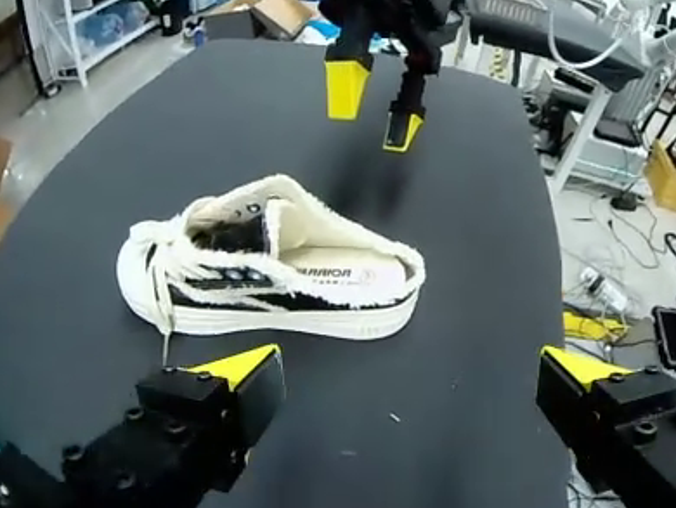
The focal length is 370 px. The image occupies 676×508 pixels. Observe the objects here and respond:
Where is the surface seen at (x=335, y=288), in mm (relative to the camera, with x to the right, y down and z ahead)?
(-2, 24, 257)

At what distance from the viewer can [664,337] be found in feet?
2.184

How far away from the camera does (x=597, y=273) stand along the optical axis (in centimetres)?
120.5

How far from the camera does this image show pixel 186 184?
39.8 cm

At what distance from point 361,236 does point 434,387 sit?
0.130 m

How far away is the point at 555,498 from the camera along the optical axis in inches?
7.78

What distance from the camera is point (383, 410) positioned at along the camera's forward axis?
255mm

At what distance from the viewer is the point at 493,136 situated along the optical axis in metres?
0.472

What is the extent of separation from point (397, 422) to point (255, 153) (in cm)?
33.9

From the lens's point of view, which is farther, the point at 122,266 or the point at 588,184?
the point at 588,184

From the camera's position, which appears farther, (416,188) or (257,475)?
(416,188)

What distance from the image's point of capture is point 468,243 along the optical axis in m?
0.351

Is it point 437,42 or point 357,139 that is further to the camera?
point 357,139

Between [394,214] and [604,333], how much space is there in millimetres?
1106

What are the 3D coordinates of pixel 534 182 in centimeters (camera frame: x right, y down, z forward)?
(24.8, -8.9, 41.1)

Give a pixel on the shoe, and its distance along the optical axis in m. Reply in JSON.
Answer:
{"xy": [271, 283], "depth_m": 0.234}

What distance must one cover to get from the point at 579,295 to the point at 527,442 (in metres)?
1.210

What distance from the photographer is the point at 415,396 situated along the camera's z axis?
0.260 meters
